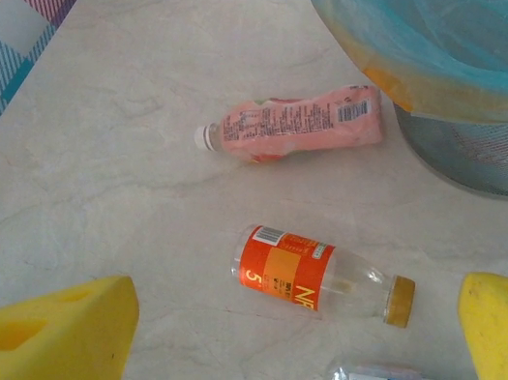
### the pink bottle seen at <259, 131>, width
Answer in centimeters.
5.6cm

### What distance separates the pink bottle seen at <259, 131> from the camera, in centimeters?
39.1cm

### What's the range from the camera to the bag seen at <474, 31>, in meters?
0.142m

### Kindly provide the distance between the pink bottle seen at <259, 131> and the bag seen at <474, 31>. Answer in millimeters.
270mm

